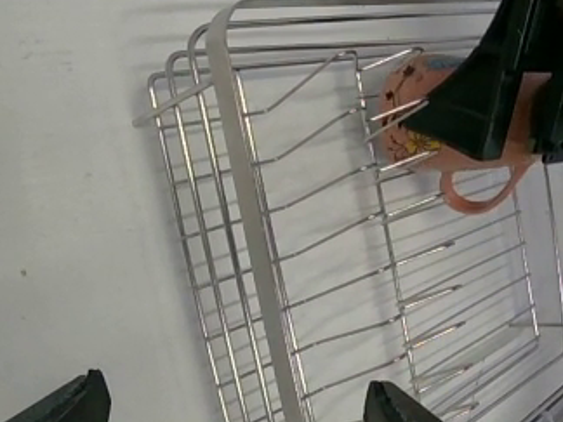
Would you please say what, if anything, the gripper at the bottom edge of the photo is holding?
The gripper fingers at the bottom edge do not appear to be holding anything.
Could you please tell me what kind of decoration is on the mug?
The mug has a floral design that includes a yellow flower.
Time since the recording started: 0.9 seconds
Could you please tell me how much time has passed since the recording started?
0.9 seconds have passed since the recording started.
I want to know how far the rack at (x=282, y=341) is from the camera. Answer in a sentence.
It's roughly 0.324m from the lens.
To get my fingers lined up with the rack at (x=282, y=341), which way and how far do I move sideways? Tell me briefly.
Just about 0.014m to the right.
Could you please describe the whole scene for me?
A metal wire dish rack stands on a plain white surface. An orange-pink mug with a handle is at the upper right, partly hidden by a black gripper-like object. Dark gripper fingertips are also visible along the bottom edge.
